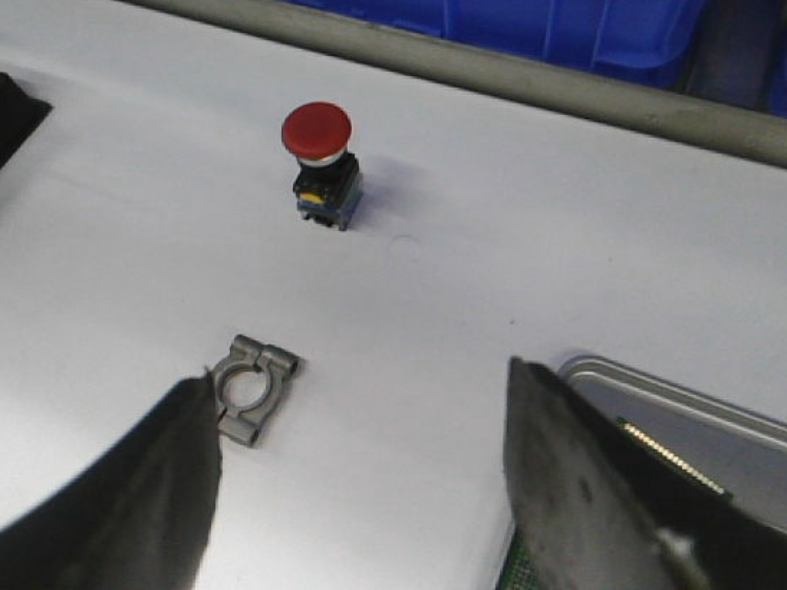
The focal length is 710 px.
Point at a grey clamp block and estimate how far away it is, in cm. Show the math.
Location: (241, 424)
Edge pixels: (213, 370), (276, 404)
Size in the image = √((276 − 213)² + (404 − 370)²) = 72 px
True size ≈ 3.9 cm
Distance = focal length × true size ÷ size in the image = 710 × 3.9 ÷ 72 = 38.5 cm
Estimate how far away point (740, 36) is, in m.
0.42
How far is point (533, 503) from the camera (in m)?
0.10
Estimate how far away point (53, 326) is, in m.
0.41
